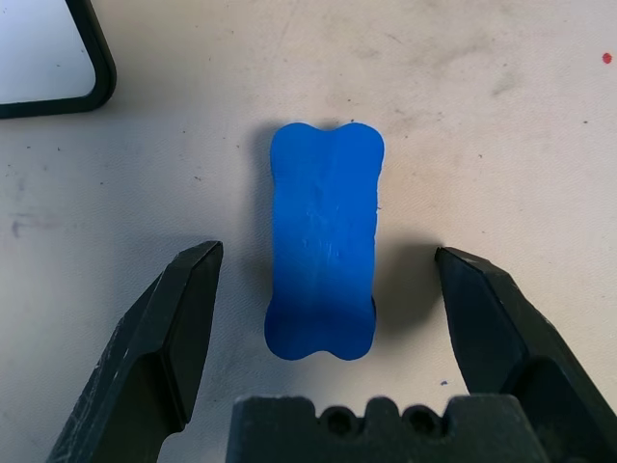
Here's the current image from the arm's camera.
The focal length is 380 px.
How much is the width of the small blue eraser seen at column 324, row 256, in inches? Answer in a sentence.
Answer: Edge to edge, the small blue eraser seen at column 324, row 256 spans 1.1 in.
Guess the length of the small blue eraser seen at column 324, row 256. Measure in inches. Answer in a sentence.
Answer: Taking its longest dimension, the small blue eraser seen at column 324, row 256 measures about 2.4 in.
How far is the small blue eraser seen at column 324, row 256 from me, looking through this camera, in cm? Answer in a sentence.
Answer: The estimated depth of the small blue eraser seen at column 324, row 256 from the camera is 10.5 cm.
